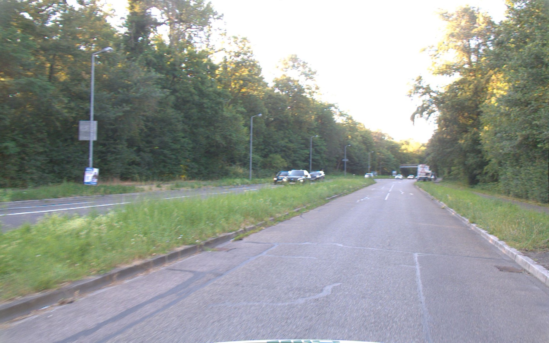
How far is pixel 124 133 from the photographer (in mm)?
33125

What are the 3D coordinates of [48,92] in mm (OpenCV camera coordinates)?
(-11786, -3718, 23586)

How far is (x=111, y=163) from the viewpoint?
33354 mm

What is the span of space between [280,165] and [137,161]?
41176 mm

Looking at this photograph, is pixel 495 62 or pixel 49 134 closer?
pixel 495 62

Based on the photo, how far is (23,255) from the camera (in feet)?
20.0

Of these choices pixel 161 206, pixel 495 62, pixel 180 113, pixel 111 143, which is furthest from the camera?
pixel 180 113

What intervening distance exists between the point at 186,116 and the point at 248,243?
35439 millimetres

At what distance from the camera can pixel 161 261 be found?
7.60m

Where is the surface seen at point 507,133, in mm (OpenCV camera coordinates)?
(12413, -1817, 25020)

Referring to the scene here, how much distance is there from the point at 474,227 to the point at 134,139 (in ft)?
94.5

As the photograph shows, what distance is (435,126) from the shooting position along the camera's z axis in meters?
53.1

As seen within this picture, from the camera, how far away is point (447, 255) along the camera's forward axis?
9152 millimetres

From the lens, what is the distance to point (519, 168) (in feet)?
96.0

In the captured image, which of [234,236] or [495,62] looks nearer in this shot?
[234,236]

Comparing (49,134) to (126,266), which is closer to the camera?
(126,266)

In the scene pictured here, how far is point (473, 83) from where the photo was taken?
51.1 meters

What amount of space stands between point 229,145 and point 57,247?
139ft

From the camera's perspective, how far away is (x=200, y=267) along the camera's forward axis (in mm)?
7410

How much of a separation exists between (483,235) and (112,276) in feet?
32.8

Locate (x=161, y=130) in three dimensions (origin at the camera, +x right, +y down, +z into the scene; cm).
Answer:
(-985, -305, 3859)

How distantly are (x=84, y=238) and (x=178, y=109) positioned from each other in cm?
3841

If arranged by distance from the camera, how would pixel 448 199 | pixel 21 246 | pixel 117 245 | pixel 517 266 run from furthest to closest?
pixel 448 199
pixel 517 266
pixel 117 245
pixel 21 246
